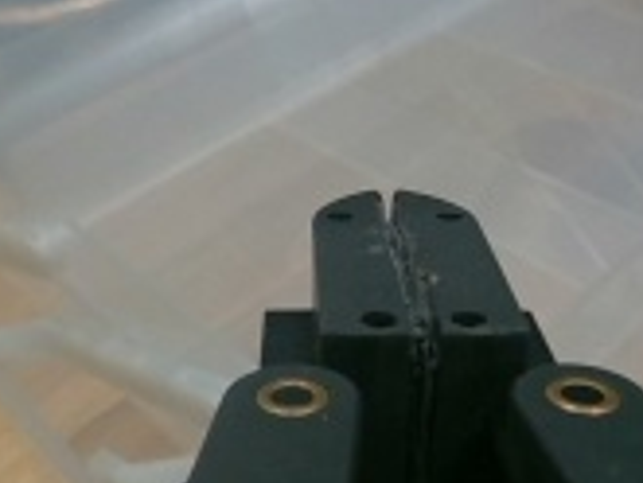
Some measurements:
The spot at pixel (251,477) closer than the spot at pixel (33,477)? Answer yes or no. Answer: Yes.
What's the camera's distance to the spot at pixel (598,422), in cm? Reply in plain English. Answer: The depth is 7.1 centimetres.
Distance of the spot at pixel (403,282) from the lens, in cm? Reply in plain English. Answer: Estimated at 9.5 centimetres.
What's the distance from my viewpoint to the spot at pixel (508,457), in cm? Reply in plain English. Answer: Around 7.6 centimetres.
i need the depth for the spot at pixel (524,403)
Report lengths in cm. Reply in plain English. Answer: The camera is 7.4 centimetres from the spot at pixel (524,403).
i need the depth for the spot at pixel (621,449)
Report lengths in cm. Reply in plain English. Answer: 6.7 centimetres or so.
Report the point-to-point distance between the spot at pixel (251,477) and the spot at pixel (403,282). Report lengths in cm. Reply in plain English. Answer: Somewhere around 3.6 centimetres.
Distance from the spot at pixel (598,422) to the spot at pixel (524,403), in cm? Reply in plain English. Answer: They're about 0.7 centimetres apart.
